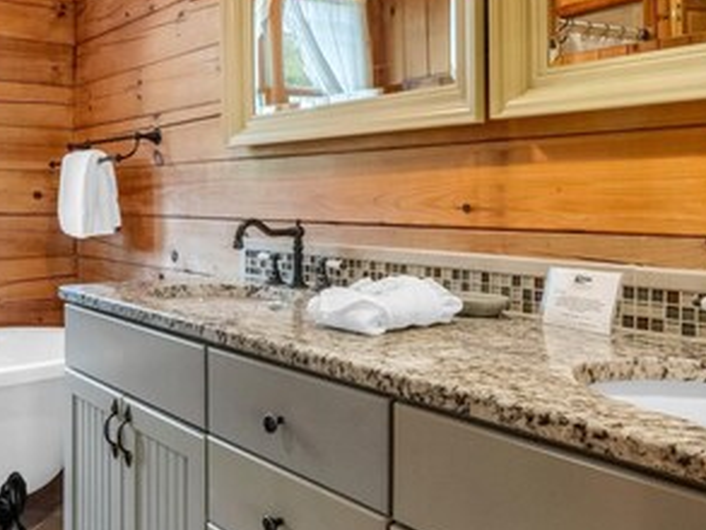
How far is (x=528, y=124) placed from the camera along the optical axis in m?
1.63

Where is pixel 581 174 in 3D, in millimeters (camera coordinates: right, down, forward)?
(442, -182, 1557)

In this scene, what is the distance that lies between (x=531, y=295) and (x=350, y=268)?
1.79 feet

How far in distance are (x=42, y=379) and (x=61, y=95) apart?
1.52m

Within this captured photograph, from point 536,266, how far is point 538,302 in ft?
0.24

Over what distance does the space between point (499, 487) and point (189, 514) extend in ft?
2.61

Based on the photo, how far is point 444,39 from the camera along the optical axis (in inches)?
67.6

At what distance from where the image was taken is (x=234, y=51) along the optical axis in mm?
2309

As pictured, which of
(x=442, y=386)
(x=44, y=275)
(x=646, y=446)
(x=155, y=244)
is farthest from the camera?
(x=44, y=275)

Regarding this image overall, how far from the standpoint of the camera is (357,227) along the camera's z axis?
2.04 meters

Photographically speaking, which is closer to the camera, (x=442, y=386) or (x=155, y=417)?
(x=442, y=386)

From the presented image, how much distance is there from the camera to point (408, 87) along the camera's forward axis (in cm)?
180

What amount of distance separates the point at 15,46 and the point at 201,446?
8.26 feet

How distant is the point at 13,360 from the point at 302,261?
65.9 inches

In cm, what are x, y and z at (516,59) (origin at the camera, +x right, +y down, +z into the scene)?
(32, -42, 156)

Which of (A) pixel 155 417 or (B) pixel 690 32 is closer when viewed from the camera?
(B) pixel 690 32

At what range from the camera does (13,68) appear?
327 cm

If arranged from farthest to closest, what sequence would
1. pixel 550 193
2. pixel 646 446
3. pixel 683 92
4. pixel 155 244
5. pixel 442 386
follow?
pixel 155 244, pixel 550 193, pixel 683 92, pixel 442 386, pixel 646 446

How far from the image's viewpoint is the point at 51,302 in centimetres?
349

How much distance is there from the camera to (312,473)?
49.5 inches

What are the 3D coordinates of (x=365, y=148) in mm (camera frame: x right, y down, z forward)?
(26, -307, 1999)

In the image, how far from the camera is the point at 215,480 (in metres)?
1.47

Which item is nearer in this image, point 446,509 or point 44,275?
point 446,509
